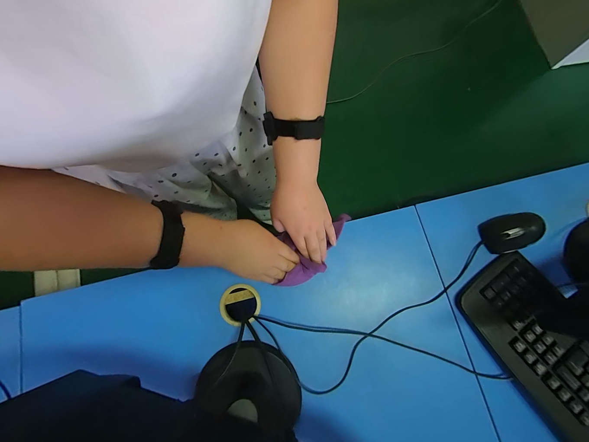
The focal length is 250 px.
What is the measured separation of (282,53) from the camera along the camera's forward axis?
27.7 centimetres

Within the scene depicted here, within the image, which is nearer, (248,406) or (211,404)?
(248,406)

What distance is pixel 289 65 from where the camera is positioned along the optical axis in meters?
0.28

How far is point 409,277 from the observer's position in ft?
1.46

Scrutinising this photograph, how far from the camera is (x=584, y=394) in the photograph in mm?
376

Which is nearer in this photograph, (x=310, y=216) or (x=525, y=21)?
(x=310, y=216)

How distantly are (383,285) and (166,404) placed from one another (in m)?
0.38

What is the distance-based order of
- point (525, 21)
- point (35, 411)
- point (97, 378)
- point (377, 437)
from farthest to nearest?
point (525, 21)
point (377, 437)
point (97, 378)
point (35, 411)

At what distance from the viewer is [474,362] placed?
1.350ft

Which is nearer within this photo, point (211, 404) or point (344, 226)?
point (211, 404)

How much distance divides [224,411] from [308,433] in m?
0.14

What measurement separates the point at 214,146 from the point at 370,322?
1.265 ft

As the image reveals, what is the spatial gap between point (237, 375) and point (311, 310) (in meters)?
0.15

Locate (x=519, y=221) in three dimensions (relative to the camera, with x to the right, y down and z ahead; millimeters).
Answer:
(407, 0, 456)

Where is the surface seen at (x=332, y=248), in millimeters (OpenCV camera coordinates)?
(68, 49, 456)

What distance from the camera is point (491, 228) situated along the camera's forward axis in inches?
18.11

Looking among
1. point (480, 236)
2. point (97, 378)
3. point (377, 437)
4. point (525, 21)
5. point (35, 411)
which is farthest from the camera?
point (525, 21)

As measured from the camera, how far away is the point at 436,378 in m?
0.42

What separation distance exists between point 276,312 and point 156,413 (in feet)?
0.68

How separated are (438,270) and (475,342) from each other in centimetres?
12.5

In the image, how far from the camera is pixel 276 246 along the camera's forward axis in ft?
1.27

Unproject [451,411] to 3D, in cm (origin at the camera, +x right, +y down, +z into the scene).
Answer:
(25.5, 30.9, 41.1)

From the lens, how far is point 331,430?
1.284ft
